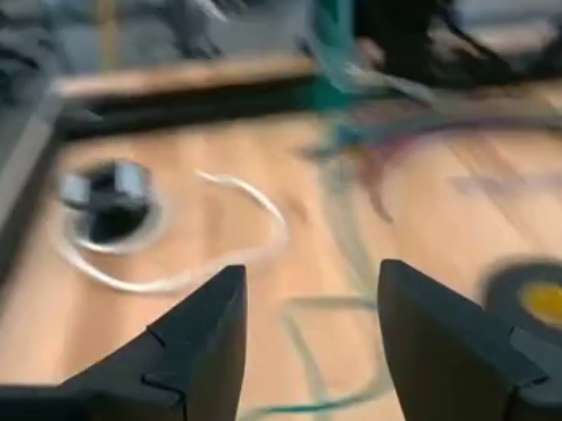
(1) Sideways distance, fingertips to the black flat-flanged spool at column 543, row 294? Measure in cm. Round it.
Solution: 14 cm right.
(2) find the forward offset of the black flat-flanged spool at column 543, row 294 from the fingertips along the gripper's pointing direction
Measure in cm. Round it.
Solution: Around 16 cm.
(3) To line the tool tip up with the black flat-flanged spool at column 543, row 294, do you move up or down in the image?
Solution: Down.
